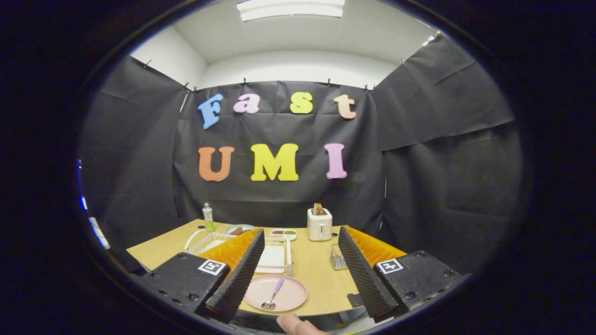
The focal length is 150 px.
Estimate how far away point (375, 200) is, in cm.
106.7
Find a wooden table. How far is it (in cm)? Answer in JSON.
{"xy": [316, 270], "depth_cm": 44.1}
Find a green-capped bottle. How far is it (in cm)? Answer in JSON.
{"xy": [208, 217], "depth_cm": 70.9}
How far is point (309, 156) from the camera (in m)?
1.07
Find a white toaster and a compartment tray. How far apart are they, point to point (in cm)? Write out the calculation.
White toaster: pixel (319, 224), depth ≈ 71.1 cm
Compartment tray: pixel (284, 233), depth ≈ 78.0 cm
Offset in the image plane ≈ 21.1 cm
Depth offset = 78.0 − 71.1 = 6.9 cm
Straight-line distance = √(offset in the image plane² + depth offset²) = √(21.1² + 6.9²) = 22.2 cm
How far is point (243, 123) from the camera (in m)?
1.03
